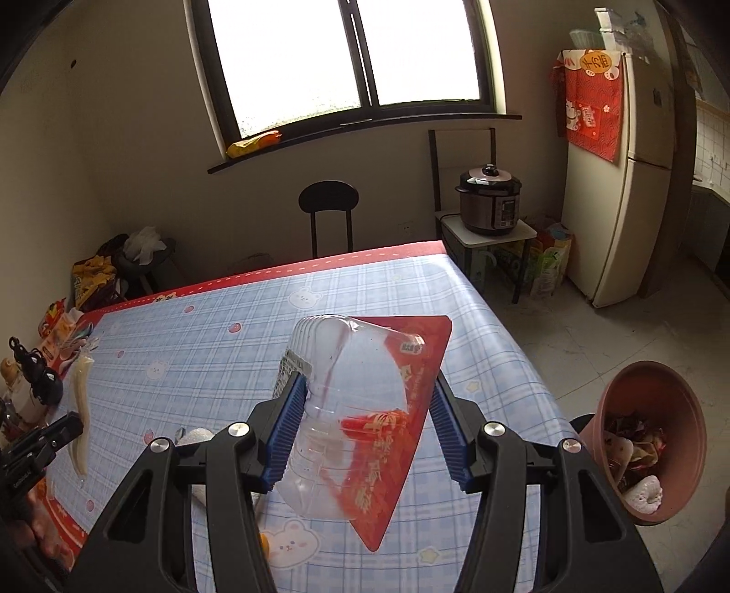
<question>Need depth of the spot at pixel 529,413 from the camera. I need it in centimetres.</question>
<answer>23.1 centimetres</answer>
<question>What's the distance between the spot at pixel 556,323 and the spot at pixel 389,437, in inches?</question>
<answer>58.6 inches</answer>
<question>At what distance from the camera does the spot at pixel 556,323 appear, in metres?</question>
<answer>1.209 metres</answer>
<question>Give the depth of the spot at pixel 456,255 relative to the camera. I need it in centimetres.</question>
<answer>130.5 centimetres</answer>
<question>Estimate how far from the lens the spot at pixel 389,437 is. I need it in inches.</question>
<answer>4.1 inches</answer>
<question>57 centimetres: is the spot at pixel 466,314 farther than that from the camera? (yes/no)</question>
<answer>no</answer>
